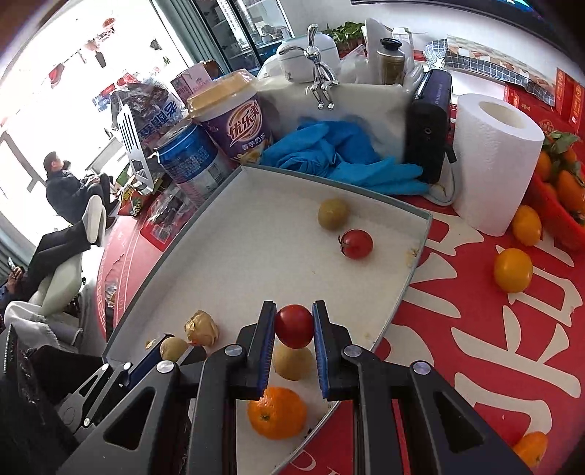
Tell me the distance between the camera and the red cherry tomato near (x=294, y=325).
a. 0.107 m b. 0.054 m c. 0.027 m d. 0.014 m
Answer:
a
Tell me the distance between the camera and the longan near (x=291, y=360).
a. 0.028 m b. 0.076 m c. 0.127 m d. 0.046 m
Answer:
c
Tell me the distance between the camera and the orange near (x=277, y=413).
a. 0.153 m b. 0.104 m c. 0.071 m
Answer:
b
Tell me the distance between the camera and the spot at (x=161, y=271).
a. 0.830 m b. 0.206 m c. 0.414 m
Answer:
b
